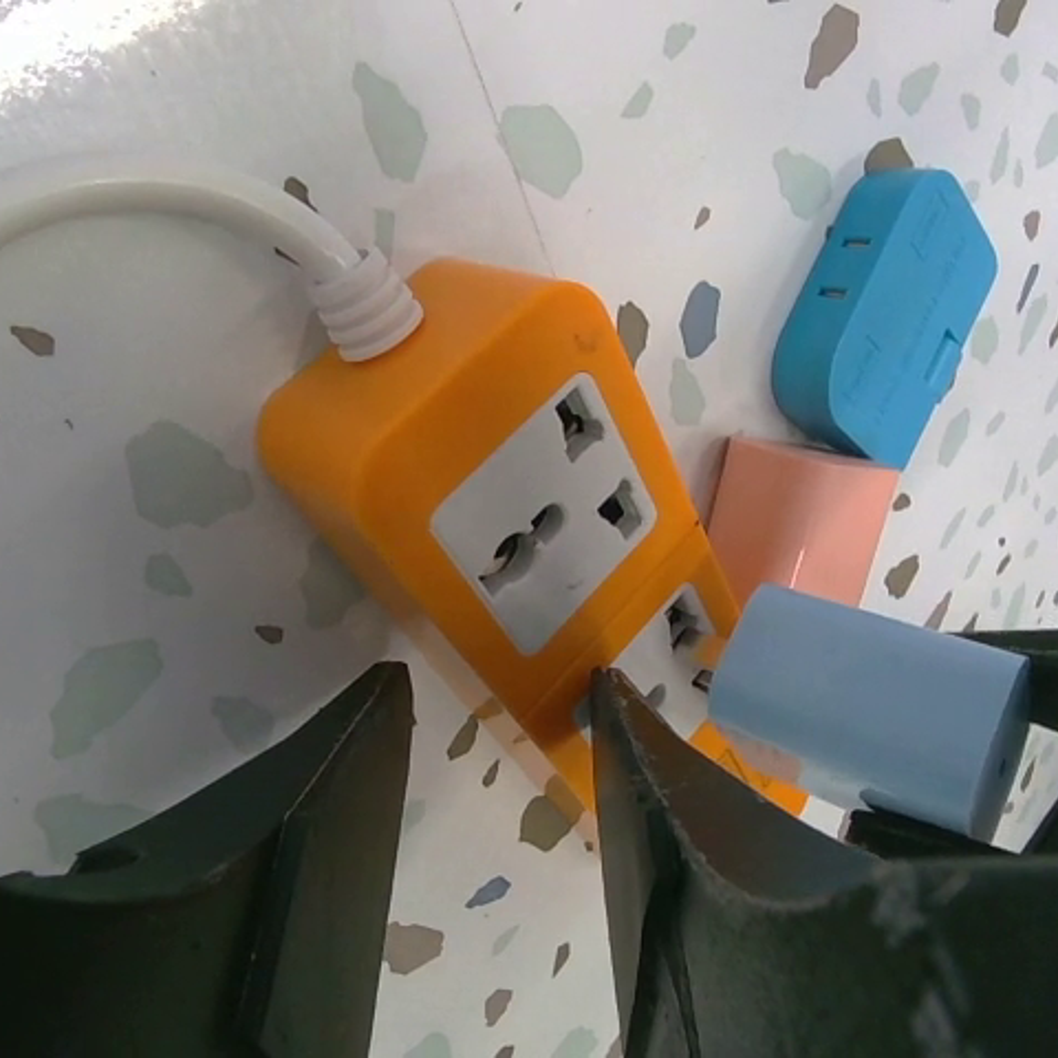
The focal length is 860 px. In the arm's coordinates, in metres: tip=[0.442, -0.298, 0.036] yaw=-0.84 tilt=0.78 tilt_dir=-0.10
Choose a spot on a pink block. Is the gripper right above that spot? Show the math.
Pink block: at (799, 512)
Where the gripper would land: (498, 677)
Error right in the image ≈ 0.078 m
Error up in the image ≈ 0.016 m
Image right, in the arm's axes = (cos(yaw), sin(yaw)) = (cos(-0.84), sin(-0.84)) = (0.667, -0.745)
Image up, in the arm's axes = (-sin(yaw), cos(yaw)) = (0.745, 0.667)
Move = error right × image right + error up × image up = 0.078 × (0.667, -0.745) + 0.016 × (0.745, 0.667) = (0.064, -0.047) m
Goal = tip + move = (0.442, -0.298) + (0.064, -0.047) = (0.506, -0.345) m
Distance to move = √(0.064² + (-0.047)²) = 0.079 m
Lined up (within 0.02 m)? 0.079 ≥ 0.02, so no
